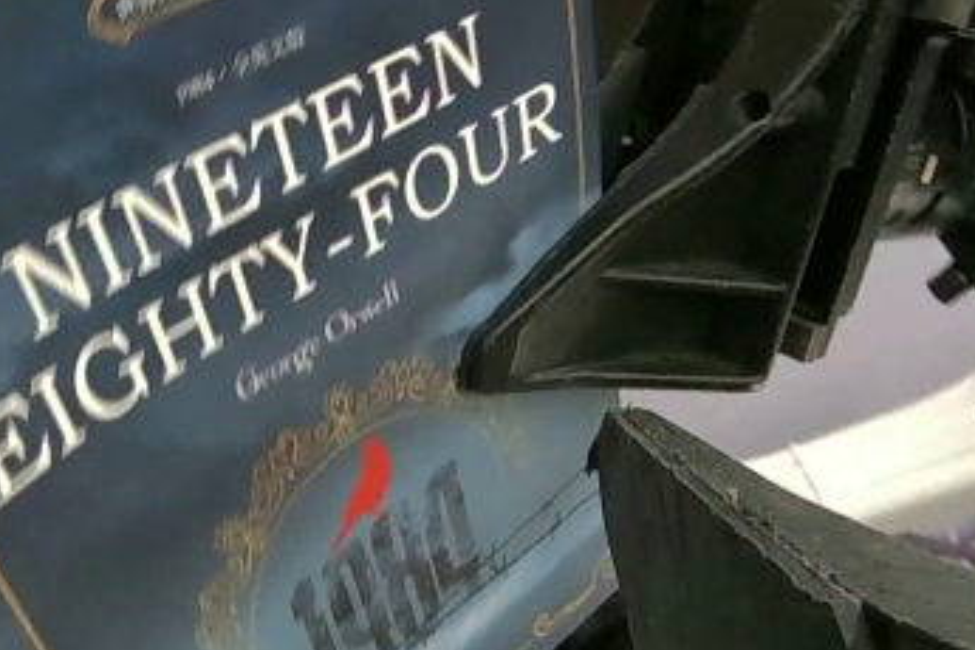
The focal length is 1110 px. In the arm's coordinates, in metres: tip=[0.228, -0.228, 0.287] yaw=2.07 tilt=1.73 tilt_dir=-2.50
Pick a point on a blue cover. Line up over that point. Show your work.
Blue cover: pixel (275, 35)
Spot straight below the gripper: (93, 593)
Error right in the picture ≈ -0.024 m (measured in the arm's xy plane; from this camera angle, the point appears right of the landing spot)
Error up in the picture ≈ 0.050 m
Picture right, in the arm's axes = (cos(yaw), sin(yaw)) = (cos(2.07), sin(2.07)) = (-0.479, 0.878)
Picture up, in the arm's axes = (-sin(yaw), cos(yaw)) = (-0.878, -0.479)
Move = error right * picture right + error up * picture up = -0.024 * (-0.479, 0.878) + 0.050 * (-0.878, -0.479) = (-0.032, -0.045) m
Target = tip + move = (0.228, -0.228) + (-0.032, -0.045) = (0.196, -0.273) m
Length of the move = sqrt((-0.032)^2 + (-0.045)^2) = 0.055 m
Lined up to begin with (within 0.02 m)? 0.055 >= 0.02, so no
